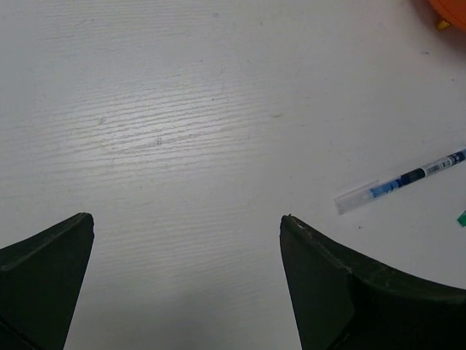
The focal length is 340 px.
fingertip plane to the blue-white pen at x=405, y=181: 10.6cm
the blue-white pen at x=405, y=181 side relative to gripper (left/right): right
